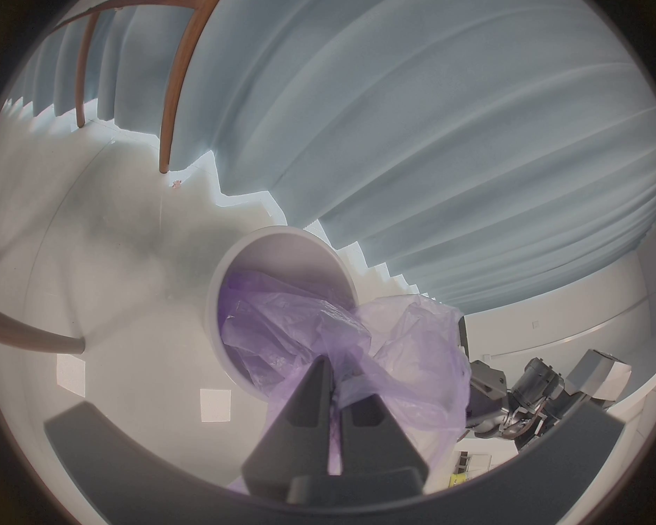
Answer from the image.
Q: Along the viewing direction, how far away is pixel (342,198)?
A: roughly 16.2 inches
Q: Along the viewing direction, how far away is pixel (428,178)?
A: roughly 14.6 inches
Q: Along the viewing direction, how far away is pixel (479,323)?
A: roughly 61.2 inches
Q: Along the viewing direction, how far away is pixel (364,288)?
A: roughly 27.9 inches
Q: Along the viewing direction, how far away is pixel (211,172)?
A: roughly 16.0 inches
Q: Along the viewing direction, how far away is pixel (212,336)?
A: roughly 5.6 inches
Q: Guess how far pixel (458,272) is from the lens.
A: roughly 31.6 inches
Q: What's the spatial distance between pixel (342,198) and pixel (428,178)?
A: roughly 8.4 inches
